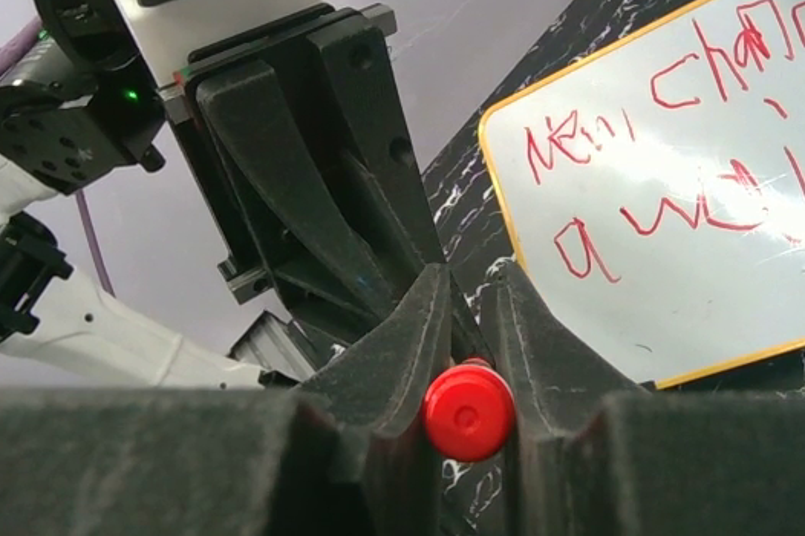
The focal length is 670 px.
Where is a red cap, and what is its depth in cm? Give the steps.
Position in the image: (469, 405)
Edge pixels: (454, 368), (484, 458)
Span in pixels = √((484 − 454)² + (458 − 368)²) = 95 px
True span ≈ 1.2 cm
Depth = focal length × true span / span in pixels = 670 × 1.2 / 95 = 8.5 cm
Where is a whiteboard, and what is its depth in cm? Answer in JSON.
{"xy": [753, 186], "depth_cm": 50.0}
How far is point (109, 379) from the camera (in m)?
0.524
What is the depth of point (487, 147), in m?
0.613
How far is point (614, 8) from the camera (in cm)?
95.2
